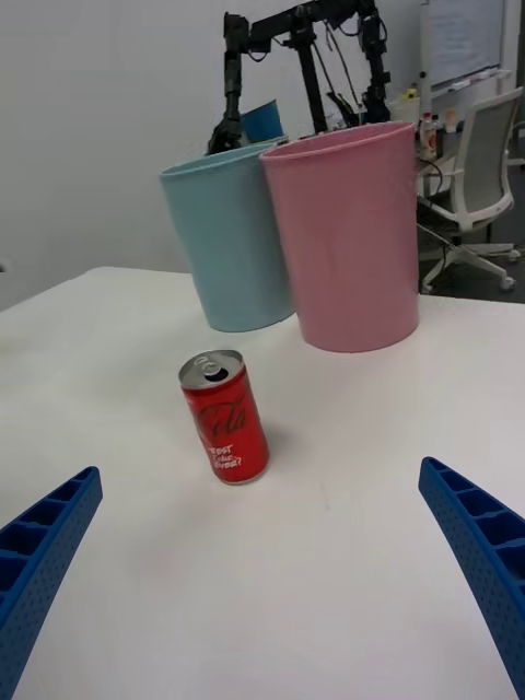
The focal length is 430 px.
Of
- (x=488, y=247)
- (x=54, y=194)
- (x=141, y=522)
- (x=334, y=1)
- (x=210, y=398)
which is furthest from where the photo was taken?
(x=488, y=247)

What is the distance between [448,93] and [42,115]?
10.707 feet

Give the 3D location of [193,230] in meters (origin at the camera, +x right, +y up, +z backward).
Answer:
(-0.082, 0.156, -0.546)

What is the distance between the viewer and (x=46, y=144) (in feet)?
4.76

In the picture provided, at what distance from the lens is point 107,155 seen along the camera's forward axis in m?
1.62

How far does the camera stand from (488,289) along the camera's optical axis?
7.637ft

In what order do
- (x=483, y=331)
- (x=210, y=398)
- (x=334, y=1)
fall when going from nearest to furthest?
1. (x=210, y=398)
2. (x=483, y=331)
3. (x=334, y=1)

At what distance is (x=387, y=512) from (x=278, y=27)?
1.02 meters

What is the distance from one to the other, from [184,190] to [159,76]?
1547mm

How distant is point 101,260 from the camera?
167.2cm

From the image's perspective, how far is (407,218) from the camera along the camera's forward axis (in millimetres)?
439

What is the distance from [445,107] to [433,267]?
1.82 m

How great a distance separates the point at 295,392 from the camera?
0.46m

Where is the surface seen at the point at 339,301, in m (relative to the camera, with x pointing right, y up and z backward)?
(0.089, 0.057, -0.470)

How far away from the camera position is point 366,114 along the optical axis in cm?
100.4

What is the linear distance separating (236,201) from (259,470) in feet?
1.06

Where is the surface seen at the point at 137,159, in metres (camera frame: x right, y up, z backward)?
(-0.483, 0.778, -1.709)

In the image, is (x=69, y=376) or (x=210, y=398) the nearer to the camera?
(x=210, y=398)

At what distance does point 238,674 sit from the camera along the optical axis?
238mm

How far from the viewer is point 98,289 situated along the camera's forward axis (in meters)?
0.94

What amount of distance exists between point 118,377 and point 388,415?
35.3 centimetres

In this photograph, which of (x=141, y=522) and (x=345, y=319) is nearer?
(x=141, y=522)

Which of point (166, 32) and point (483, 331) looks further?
point (166, 32)
